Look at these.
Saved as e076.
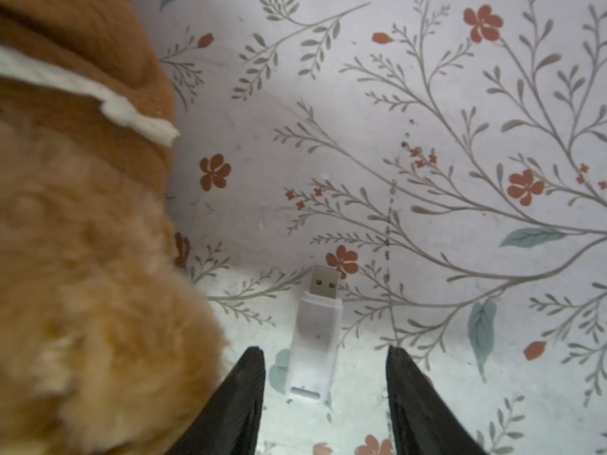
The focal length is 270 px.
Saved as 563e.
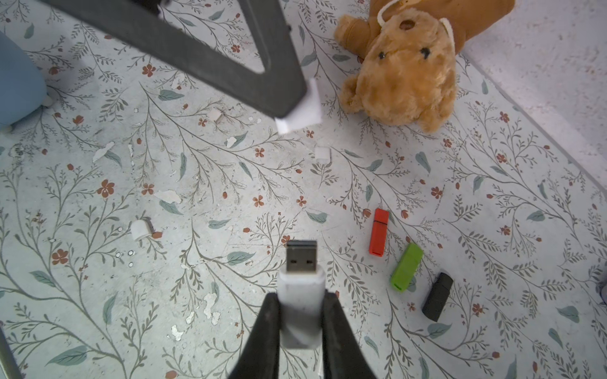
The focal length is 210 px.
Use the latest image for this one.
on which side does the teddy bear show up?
right

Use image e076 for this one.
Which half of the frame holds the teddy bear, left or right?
left

